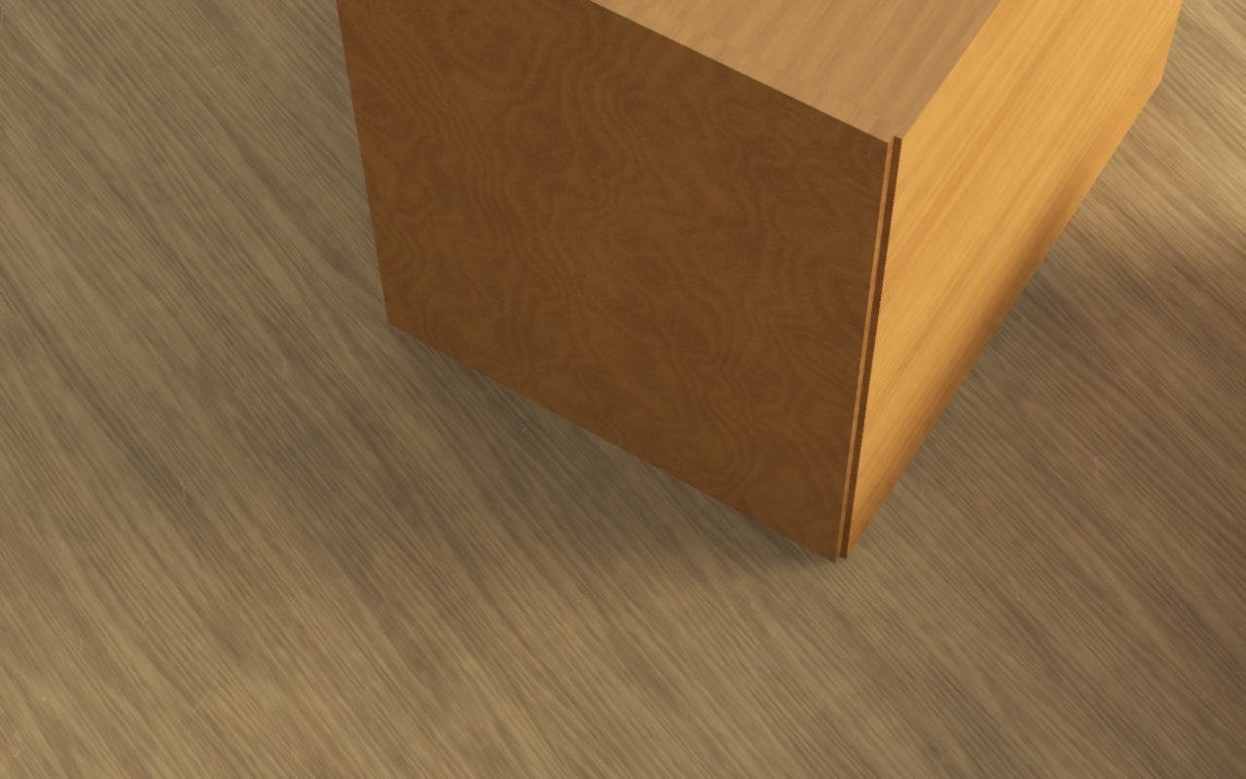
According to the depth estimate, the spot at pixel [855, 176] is 0.99 metres from the camera.
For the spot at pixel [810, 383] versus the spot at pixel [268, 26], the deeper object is the spot at pixel [268, 26].
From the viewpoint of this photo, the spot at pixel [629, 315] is 1.18 metres away.
